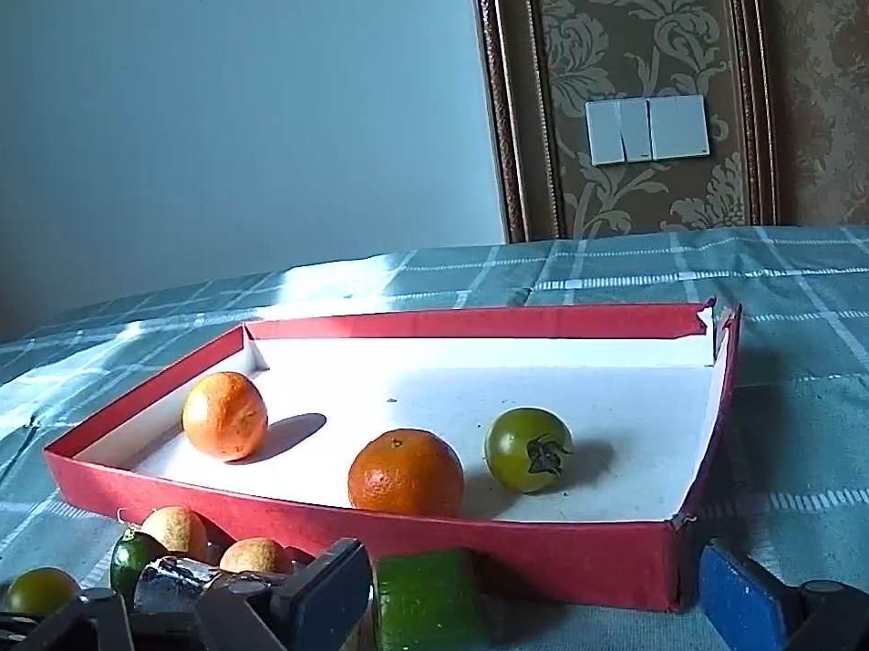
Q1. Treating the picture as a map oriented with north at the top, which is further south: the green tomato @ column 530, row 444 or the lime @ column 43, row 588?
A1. the lime

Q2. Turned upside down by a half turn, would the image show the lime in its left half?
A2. no

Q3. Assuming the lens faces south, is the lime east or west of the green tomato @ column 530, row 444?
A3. east

